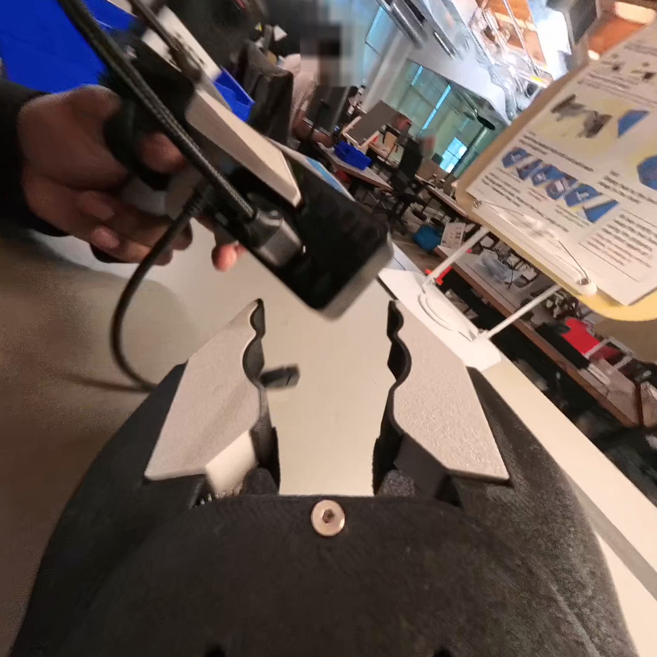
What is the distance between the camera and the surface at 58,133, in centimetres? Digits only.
15.8
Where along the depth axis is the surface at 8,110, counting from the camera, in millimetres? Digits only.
164
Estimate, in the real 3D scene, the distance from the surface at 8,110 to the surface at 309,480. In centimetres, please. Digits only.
29.2
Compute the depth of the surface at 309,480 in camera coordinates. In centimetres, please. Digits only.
18.1
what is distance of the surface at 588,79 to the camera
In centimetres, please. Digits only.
38.3
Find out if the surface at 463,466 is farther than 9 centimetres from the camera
no
